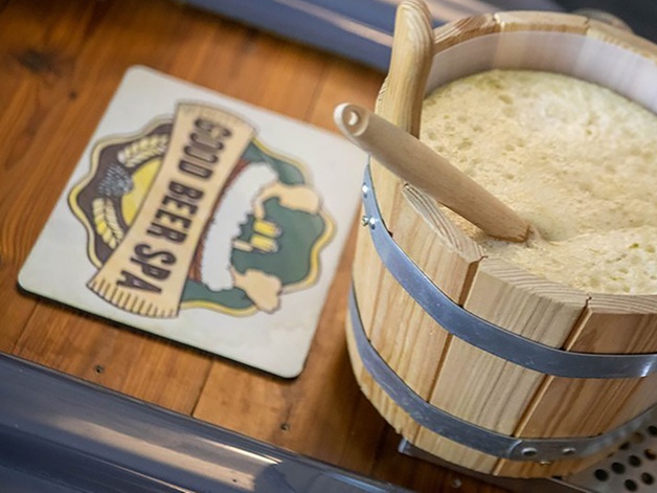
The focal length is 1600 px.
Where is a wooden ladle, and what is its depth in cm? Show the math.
Pixel: (428, 172)
Edge pixels: (336, 109), (526, 237)
Span in pixels = sqrt((526 - 336)**2 + (237 - 109)**2) = 229 px
Physical span ~ 13.9 cm
Depth = focal length * physical span / span in pixels = 1600 * 13.9 / 229 = 97.1 cm
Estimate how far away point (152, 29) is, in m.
1.428
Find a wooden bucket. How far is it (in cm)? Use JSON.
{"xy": [527, 322], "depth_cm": 99.2}
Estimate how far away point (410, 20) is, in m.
0.964
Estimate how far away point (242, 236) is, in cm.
130.5
